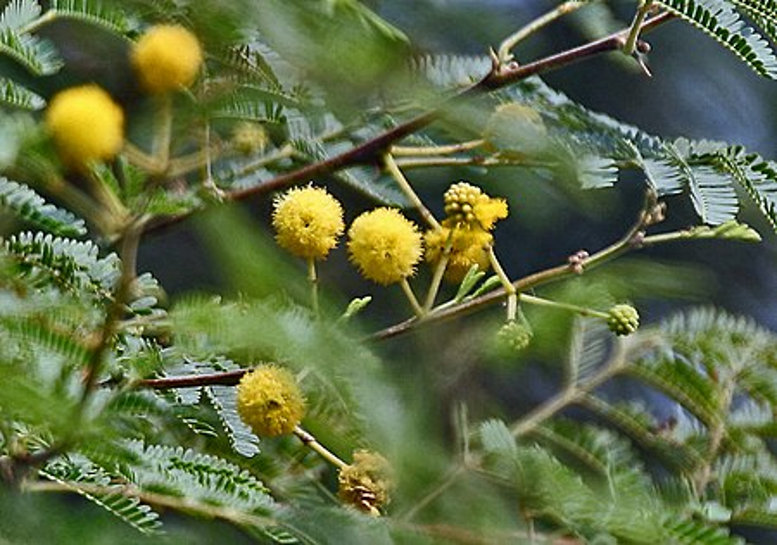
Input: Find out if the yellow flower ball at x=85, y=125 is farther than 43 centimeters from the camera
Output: no
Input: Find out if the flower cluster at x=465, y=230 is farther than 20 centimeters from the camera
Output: yes
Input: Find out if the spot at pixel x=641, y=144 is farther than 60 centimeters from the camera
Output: no
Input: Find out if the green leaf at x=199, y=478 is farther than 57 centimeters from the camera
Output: no
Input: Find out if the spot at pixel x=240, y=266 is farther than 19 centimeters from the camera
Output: yes
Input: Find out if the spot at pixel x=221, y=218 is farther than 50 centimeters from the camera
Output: no
